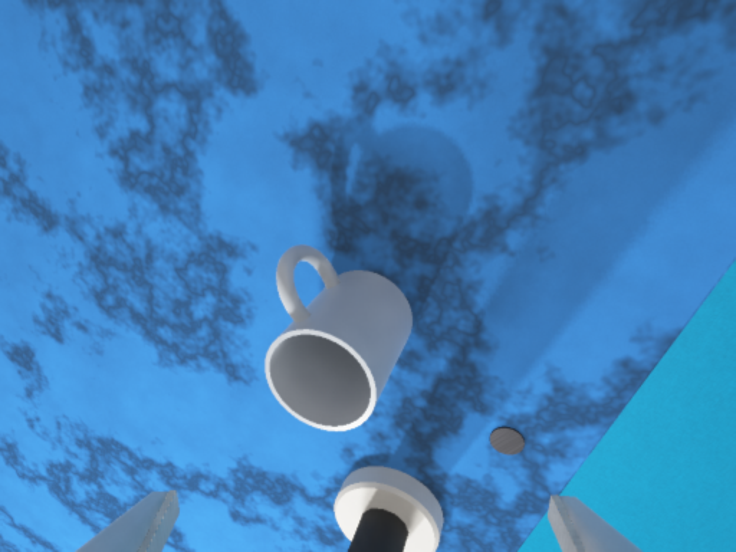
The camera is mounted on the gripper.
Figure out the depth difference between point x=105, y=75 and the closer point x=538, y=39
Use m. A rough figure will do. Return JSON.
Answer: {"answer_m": 0.09}
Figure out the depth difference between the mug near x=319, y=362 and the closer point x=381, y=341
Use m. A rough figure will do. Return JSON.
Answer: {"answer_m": 0.05}
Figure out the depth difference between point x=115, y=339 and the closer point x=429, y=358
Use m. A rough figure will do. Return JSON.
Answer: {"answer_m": 0.10}
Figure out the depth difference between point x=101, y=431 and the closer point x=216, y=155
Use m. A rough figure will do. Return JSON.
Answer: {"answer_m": 0.18}
